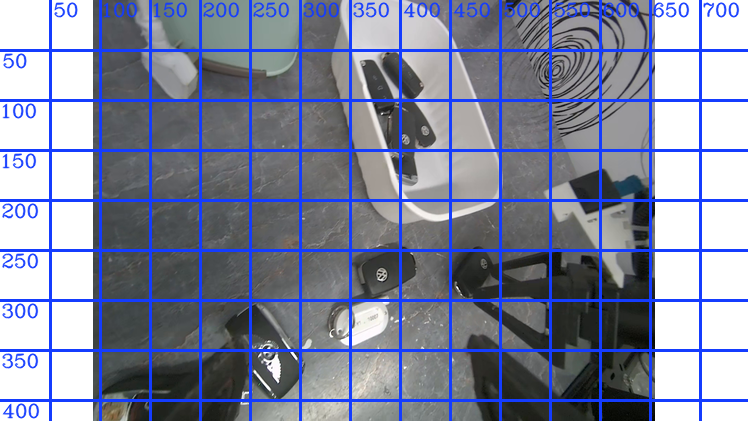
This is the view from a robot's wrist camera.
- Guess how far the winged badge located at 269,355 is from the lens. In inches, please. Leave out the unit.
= 6.6
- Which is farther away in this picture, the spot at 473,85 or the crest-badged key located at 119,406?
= spot at 473,85
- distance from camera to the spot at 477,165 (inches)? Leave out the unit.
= 12.2
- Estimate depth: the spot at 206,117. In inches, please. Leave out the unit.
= 8.0
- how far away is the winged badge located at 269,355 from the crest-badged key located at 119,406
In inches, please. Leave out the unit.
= 3.3
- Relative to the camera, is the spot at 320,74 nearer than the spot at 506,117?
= yes
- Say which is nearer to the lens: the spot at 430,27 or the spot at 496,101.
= spot at 430,27
